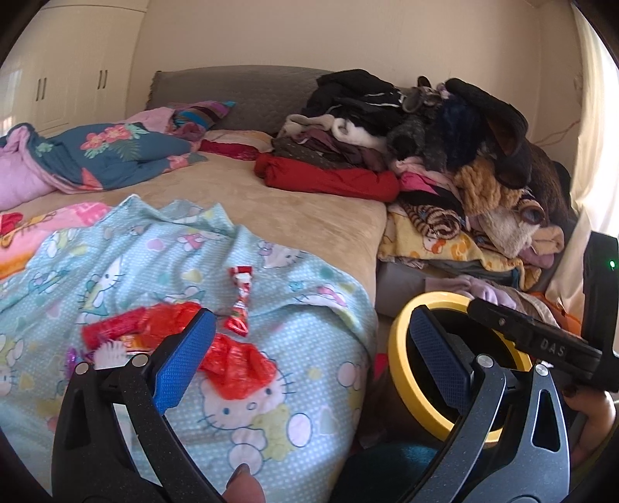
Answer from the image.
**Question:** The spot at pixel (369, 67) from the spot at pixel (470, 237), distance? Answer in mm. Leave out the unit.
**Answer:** 1295

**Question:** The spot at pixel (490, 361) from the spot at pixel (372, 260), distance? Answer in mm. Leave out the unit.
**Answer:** 493

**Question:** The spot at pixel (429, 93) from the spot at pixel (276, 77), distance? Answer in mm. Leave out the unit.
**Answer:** 1018

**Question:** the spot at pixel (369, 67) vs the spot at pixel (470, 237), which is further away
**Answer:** spot at pixel (369, 67)

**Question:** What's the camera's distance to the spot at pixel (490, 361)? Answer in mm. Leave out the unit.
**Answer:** 60

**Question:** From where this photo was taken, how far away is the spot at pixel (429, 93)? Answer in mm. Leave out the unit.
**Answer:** 751

